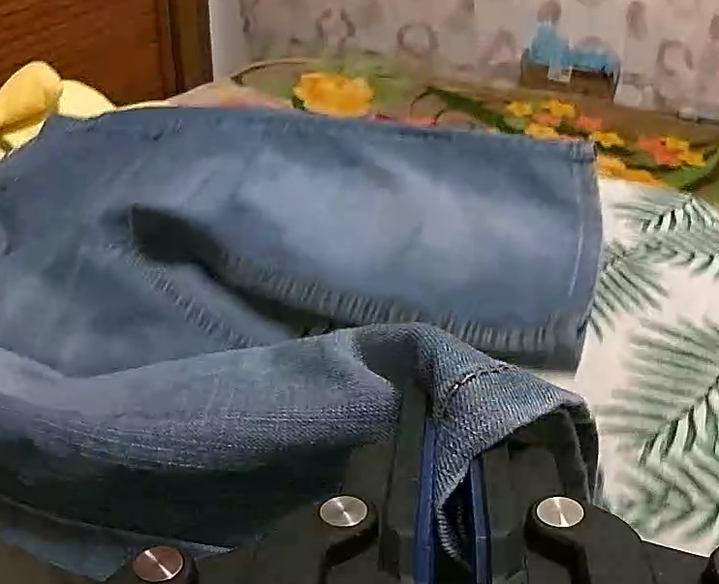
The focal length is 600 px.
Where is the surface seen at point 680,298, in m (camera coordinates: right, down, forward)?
(0.190, 0.005, 0.343)

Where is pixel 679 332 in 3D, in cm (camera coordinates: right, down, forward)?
(17.7, 2.4, 32.0)

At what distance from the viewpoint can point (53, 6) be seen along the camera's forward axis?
100.1 cm

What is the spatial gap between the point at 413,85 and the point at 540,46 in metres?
0.712

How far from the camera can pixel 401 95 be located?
4.533ft

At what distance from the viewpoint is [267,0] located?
219.9 centimetres

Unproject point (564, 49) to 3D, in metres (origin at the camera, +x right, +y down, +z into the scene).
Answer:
(0.647, -0.785, 1.860)

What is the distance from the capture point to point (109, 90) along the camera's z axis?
1.215 meters

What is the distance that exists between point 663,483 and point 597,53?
6.298 feet

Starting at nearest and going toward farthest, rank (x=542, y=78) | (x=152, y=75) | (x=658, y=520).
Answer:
(x=658, y=520), (x=152, y=75), (x=542, y=78)

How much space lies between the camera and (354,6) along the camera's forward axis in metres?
2.097

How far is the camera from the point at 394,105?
1329 millimetres

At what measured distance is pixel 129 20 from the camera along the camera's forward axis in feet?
3.968

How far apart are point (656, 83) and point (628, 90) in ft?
0.331

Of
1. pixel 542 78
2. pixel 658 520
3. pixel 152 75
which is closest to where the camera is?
pixel 658 520

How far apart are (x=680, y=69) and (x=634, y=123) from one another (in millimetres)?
710

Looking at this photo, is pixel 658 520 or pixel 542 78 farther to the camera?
pixel 542 78

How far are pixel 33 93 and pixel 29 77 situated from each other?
0.024 m

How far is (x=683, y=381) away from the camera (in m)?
0.289

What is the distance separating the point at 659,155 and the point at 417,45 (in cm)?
117.1

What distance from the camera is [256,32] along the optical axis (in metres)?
2.298

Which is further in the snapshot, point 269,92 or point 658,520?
point 269,92
